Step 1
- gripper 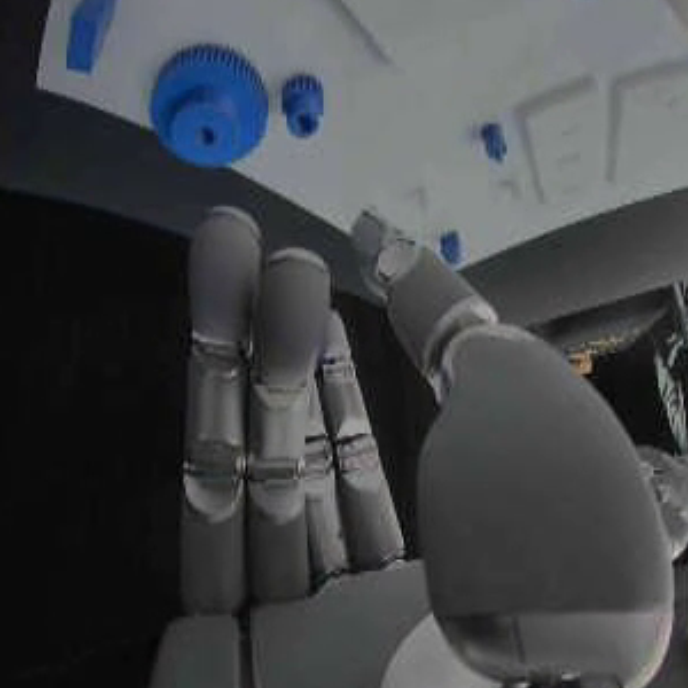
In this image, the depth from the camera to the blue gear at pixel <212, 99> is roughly thirteen centimetres.
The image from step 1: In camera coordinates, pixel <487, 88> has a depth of fourteen centimetres.
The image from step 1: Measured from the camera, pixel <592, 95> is twelve centimetres away.
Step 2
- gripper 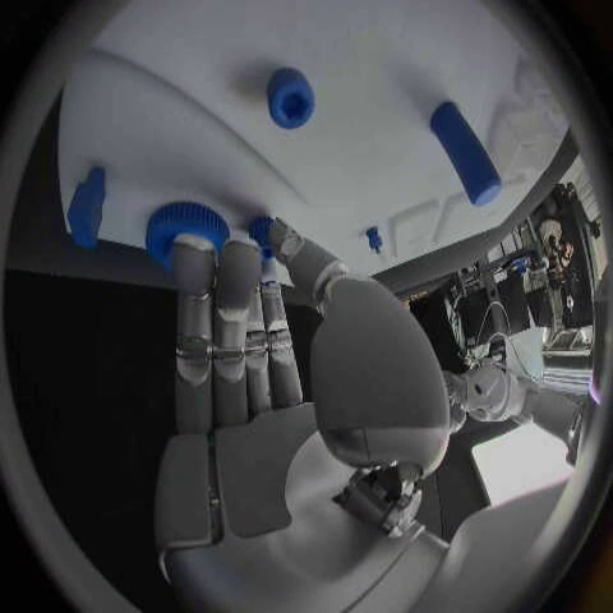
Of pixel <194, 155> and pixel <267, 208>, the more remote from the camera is pixel <267, 208>.
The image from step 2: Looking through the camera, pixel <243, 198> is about ten centimetres away.
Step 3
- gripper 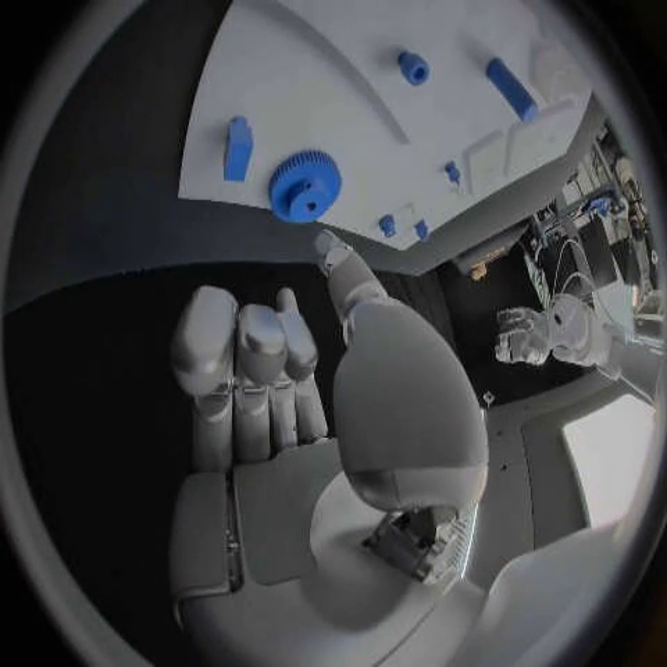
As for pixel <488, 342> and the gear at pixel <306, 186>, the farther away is pixel <488, 342>.
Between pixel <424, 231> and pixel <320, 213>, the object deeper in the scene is pixel <424, 231>.
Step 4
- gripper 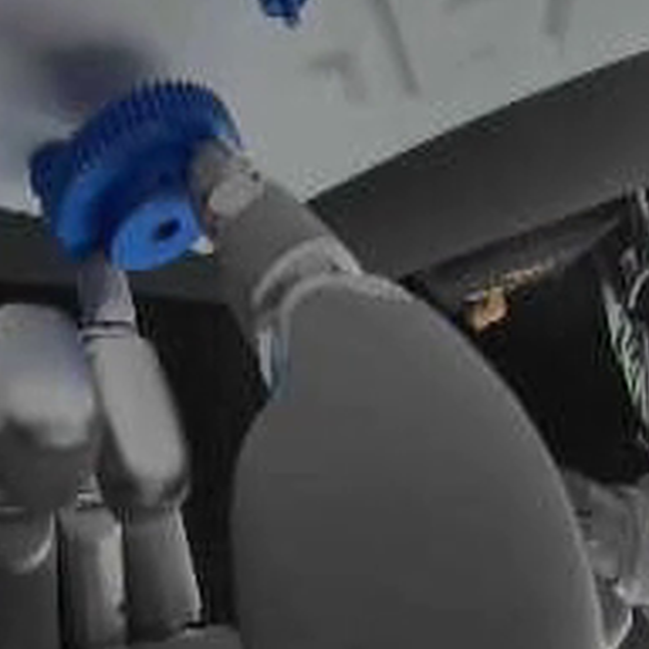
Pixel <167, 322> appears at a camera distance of eighty-three centimetres.
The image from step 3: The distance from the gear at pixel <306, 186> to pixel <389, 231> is fourteen centimetres.
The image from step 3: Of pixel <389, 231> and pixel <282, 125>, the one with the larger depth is pixel <389, 231>.
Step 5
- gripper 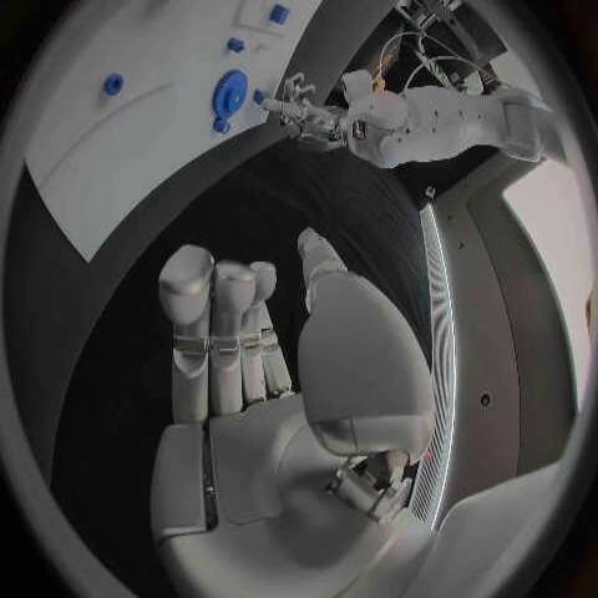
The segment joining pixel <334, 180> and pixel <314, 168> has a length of seventeen centimetres.
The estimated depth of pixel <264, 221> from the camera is seventy-one centimetres.
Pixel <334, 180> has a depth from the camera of one hundred eight centimetres.
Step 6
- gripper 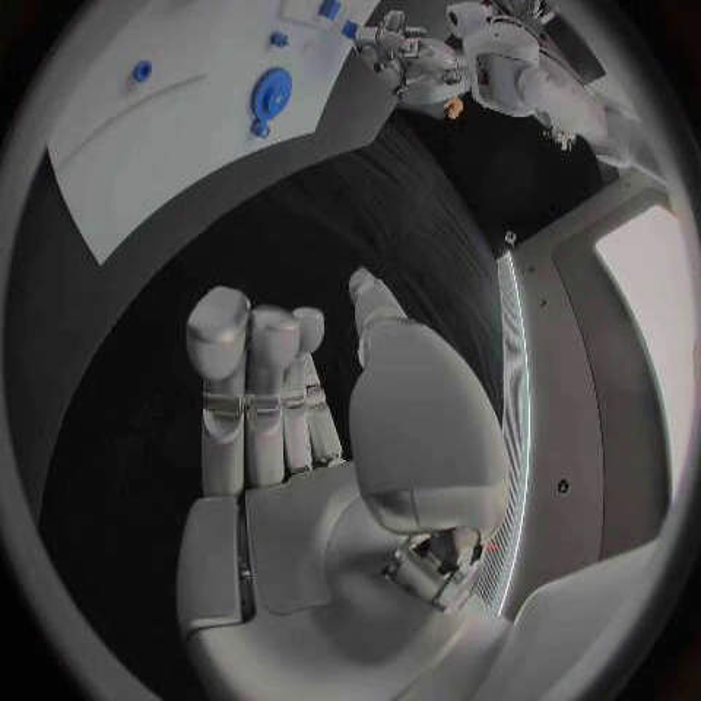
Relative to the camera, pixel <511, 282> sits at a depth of one hundred seventy-three centimetres.
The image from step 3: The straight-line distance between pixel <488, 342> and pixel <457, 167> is two hundred ninety-eight centimetres.
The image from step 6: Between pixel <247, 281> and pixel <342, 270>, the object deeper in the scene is pixel <342, 270>.
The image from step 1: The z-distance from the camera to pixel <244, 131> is fifteen centimetres.
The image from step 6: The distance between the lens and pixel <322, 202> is seventy-nine centimetres.
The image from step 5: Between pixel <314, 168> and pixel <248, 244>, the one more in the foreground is pixel <248, 244>.
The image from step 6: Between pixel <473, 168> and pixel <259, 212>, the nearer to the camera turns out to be pixel <259, 212>.
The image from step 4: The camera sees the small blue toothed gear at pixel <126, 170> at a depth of eleven centimetres.
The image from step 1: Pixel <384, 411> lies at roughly ninety-one centimetres from the camera.
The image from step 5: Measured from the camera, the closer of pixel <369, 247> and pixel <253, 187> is pixel <253, 187>.
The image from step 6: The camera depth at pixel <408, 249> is one hundred two centimetres.
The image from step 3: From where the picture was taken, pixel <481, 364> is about two hundred twenty-four centimetres away.
